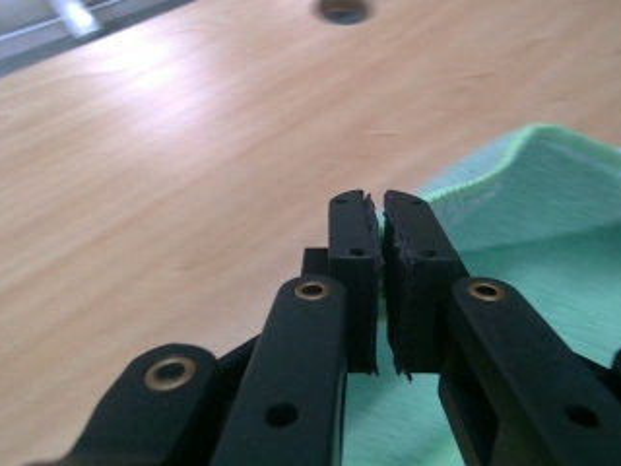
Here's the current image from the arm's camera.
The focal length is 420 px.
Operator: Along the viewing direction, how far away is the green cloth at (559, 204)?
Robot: 20.1 cm
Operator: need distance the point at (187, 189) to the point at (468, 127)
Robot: 18.2 cm
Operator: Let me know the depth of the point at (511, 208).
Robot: 20.0 cm
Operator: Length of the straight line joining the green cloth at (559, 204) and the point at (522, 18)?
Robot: 21.4 cm
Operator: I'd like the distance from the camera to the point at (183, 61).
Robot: 31.4 cm
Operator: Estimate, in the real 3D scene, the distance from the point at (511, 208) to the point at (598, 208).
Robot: 5.0 cm
